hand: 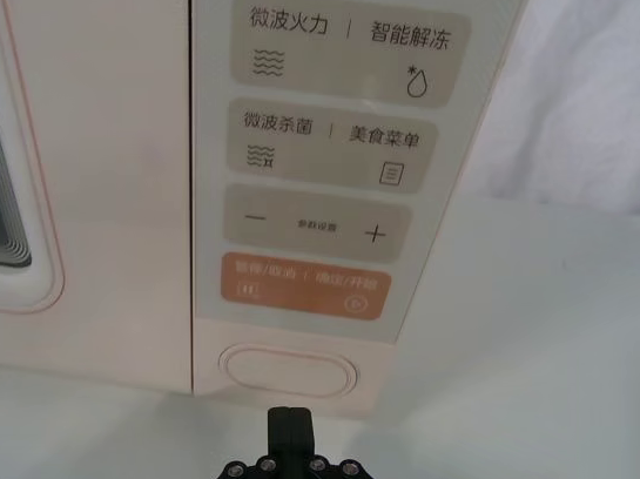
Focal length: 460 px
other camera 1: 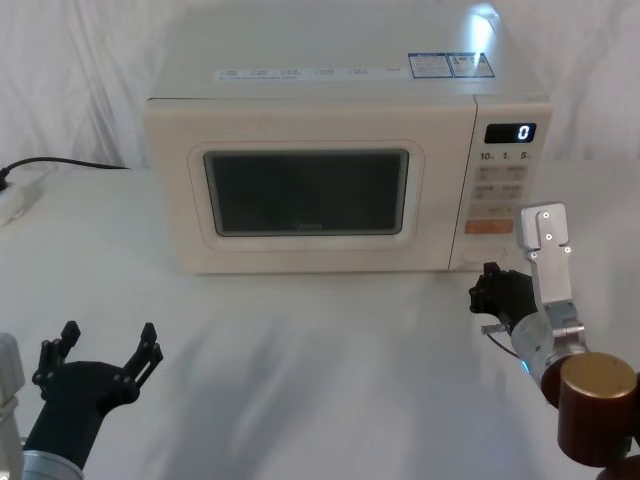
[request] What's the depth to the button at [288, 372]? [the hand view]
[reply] around 195 mm
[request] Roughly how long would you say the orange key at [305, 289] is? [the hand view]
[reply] around 59 mm
